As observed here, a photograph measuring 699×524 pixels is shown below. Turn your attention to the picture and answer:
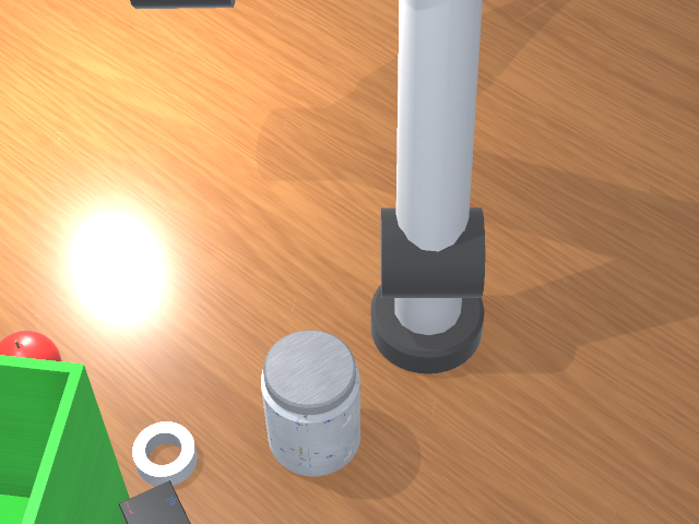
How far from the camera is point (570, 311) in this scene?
1163 millimetres

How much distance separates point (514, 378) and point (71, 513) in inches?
17.13

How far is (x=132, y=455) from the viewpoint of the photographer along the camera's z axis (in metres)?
1.052

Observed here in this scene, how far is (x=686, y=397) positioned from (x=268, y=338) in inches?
15.18

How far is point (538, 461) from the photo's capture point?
1066mm

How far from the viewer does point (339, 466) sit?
3.452ft

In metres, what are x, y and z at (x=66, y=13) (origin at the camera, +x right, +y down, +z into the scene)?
(-0.338, -0.296, 1.439)

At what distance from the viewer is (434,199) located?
38.86 inches

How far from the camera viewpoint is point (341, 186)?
126.5cm

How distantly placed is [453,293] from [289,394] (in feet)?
0.566

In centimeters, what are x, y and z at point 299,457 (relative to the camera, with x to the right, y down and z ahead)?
(-4.2, 16.6, 102.9)

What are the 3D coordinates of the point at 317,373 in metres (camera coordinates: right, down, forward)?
(-0.026, 0.091, 0.986)

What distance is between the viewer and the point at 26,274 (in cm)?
120.0

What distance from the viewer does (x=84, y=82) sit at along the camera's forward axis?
1.367 meters

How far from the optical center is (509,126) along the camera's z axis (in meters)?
1.314

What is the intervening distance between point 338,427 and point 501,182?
0.382 m
